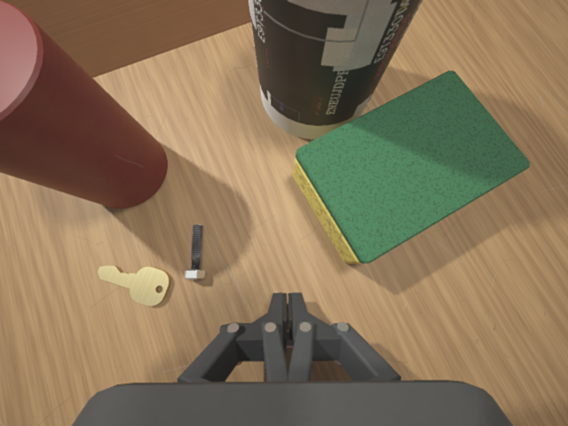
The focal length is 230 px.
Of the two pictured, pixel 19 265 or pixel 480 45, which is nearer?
pixel 19 265

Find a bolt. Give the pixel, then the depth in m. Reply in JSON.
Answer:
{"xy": [196, 254], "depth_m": 0.126}

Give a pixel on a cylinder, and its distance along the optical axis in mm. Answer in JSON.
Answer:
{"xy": [68, 123], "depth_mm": 79}

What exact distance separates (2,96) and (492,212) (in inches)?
8.49

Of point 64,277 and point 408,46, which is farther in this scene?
point 408,46

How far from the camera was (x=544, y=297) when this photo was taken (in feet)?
0.42

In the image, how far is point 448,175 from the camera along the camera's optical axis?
0.11 meters

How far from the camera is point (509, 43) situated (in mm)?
163

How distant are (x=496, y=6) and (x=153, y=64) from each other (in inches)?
9.74

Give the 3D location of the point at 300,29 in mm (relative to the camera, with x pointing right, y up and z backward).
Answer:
(6, 63, -81)

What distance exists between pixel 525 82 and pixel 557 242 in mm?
106

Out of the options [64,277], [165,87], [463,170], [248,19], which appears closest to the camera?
[463,170]

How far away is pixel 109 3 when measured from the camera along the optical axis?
33.4 cm

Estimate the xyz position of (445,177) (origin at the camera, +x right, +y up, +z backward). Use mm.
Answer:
(74, 16, -108)

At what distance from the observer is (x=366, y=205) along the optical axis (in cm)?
10.5

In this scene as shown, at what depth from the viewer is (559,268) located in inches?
5.17

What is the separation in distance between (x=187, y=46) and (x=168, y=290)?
0.16 m

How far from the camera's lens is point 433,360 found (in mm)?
122

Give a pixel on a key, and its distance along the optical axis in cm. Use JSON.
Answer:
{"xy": [139, 282], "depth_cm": 12.6}

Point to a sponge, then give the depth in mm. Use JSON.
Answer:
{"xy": [405, 167], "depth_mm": 109}

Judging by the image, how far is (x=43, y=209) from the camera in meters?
0.14
